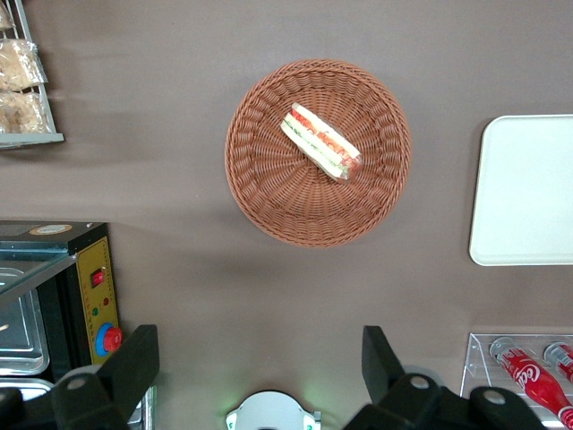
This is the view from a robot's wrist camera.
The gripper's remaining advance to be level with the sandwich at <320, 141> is 0.36 metres.
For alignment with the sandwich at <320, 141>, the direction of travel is right.
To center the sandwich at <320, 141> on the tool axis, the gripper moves 0.06 metres right and 0.11 metres up.
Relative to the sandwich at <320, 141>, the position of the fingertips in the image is lower.
